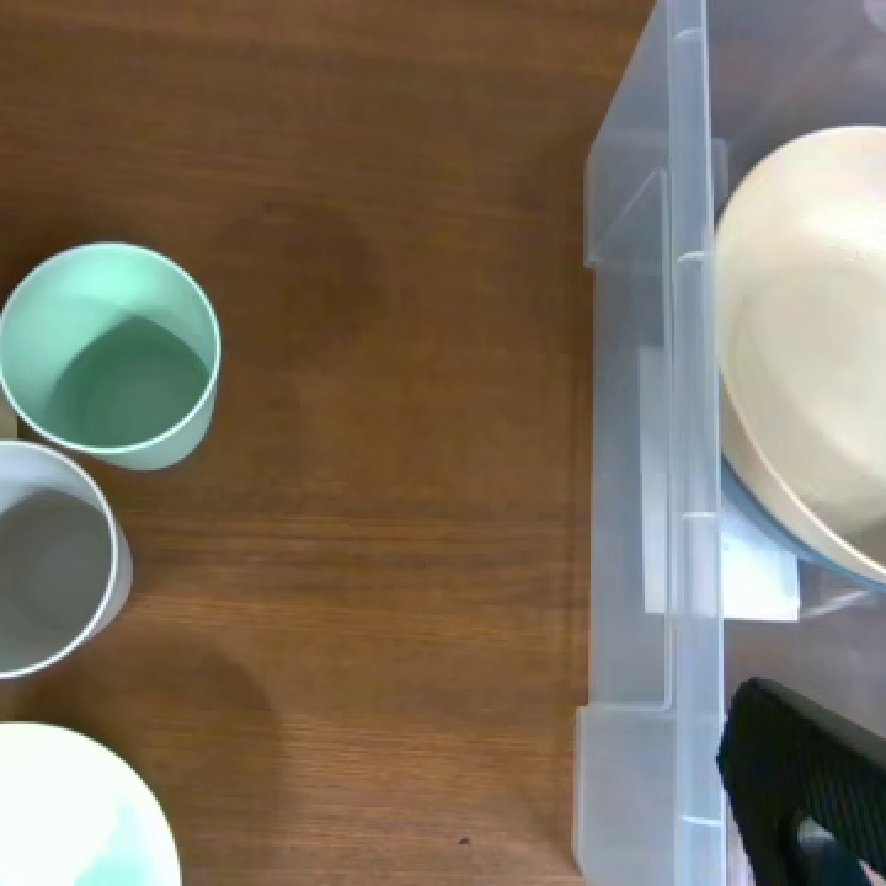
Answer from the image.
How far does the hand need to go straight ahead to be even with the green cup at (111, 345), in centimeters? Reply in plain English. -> Measured along the approach axis, the fingertips are short of the green cup at (111, 345) by 26.2 centimeters.
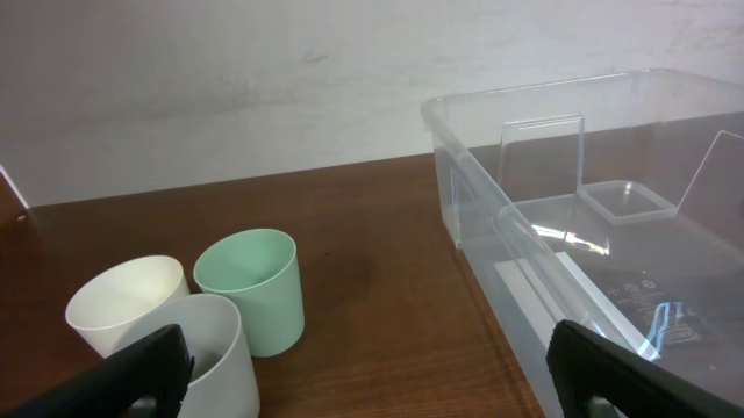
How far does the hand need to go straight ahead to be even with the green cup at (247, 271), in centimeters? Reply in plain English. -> Measured along the approach axis, the fingertips are short of the green cup at (247, 271) by 20.0 centimeters.
